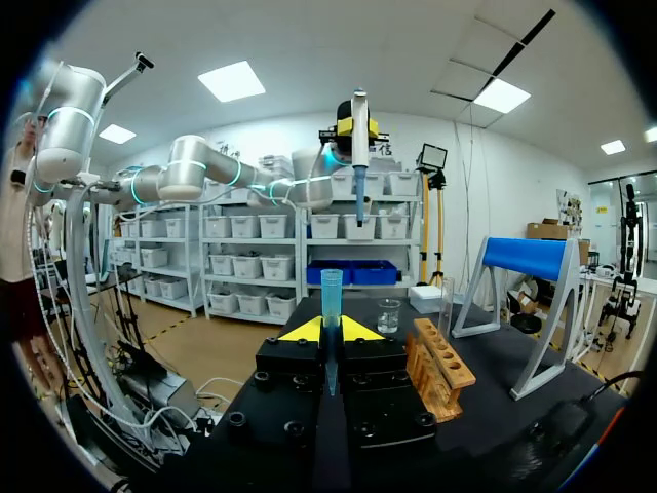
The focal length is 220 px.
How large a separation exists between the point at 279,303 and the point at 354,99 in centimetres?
211.7

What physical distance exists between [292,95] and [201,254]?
6.981ft

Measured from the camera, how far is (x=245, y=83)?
5.623 feet

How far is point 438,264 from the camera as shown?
6.659 feet

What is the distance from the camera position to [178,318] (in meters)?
2.006

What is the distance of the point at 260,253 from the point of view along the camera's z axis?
99.74 inches

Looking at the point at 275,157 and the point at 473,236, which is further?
the point at 473,236

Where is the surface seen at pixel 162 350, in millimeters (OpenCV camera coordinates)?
(-1523, 992, 1296)

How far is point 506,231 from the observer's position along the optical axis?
2390 mm

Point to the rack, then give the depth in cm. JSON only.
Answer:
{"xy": [440, 373], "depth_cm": 25.6}

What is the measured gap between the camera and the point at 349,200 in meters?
2.189

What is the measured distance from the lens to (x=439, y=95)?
1.884m

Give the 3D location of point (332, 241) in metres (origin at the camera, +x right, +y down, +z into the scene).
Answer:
(-0.007, 0.018, 2.035)

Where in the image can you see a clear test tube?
(443, 304)

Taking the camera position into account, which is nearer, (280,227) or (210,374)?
(210,374)

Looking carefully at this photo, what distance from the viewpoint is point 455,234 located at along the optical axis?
2.445 meters

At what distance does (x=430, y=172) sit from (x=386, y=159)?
0.796 m

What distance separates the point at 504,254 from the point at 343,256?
2206 mm

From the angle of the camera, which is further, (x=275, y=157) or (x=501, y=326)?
(x=275, y=157)
